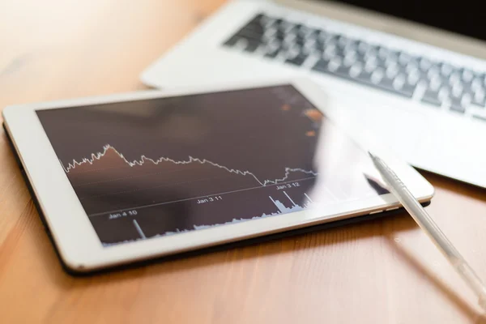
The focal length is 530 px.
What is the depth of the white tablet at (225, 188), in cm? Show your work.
Endpoints: (40, 215), (366, 150)
True span ≈ 28.9 cm
Apparent span = √((366 - 40)² + (215 - 150)²) = 332 px
Depth = focal length × true span / apparent span = 530 × 28.9 / 332 = 46.1 cm
